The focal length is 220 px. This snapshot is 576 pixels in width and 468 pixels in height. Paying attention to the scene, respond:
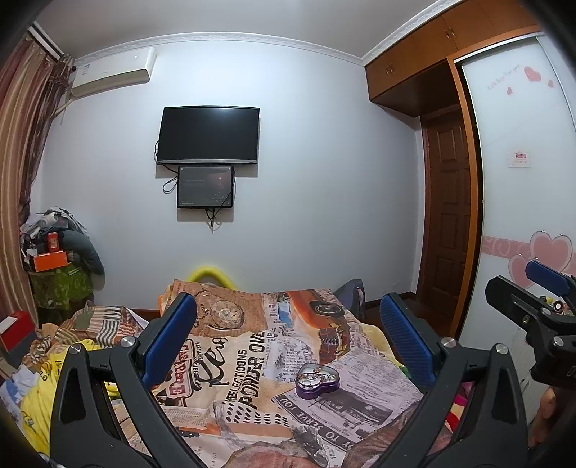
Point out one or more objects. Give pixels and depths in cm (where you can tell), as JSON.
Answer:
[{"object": "newspaper-print cloth", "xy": [252, 360], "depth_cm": 48.7}, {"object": "wardrobe", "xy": [522, 180]}, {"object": "purple heart-shaped tin", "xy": [318, 381], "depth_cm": 41.1}, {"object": "television", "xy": [209, 135], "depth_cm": 135.3}]

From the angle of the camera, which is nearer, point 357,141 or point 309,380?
point 309,380

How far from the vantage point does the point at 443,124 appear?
1582mm

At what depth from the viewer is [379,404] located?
12.44 inches

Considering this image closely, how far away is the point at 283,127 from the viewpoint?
61.49 inches

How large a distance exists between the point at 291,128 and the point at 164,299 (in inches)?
56.88

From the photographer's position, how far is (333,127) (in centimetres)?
167.4

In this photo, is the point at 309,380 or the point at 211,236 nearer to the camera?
the point at 309,380

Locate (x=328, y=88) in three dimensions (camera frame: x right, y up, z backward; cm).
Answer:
(35.1, 126.7, -162.7)

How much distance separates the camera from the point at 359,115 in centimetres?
173.6

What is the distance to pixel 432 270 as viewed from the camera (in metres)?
1.857

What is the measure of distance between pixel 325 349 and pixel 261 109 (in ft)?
5.290

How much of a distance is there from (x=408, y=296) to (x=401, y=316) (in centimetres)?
249.2

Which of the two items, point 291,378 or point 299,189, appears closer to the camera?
point 291,378

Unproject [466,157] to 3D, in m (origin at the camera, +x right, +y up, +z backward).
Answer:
(1.567, 0.658, -1.401)

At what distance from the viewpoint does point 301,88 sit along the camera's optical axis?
1.564m

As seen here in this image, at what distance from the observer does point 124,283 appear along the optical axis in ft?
4.340

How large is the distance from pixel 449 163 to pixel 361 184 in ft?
3.063
